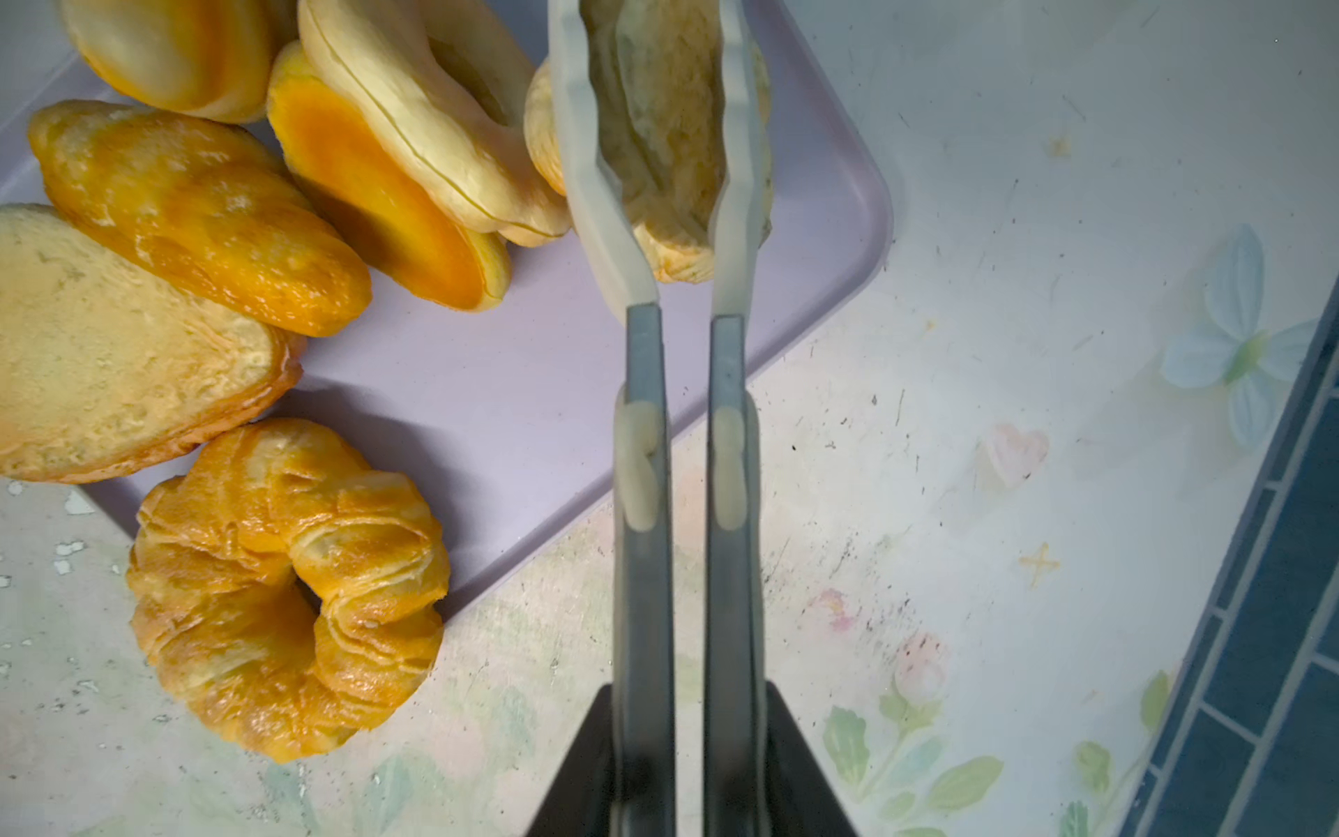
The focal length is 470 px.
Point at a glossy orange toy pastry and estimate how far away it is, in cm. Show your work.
Location: (281, 510)
Opposite edges: (192, 468), (391, 712)
Apparent size = sqrt((391 - 192)^2 + (712 - 468)^2) = 315 px
Physical size: about 13.0 cm
Distance = focal length * physical size / apparent size = 470 * 13.0 / 315 = 19.4 cm
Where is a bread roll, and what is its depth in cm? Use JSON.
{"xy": [132, 367], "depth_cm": 17.7}
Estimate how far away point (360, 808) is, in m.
0.271
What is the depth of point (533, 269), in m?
0.225
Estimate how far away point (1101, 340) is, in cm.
25.6
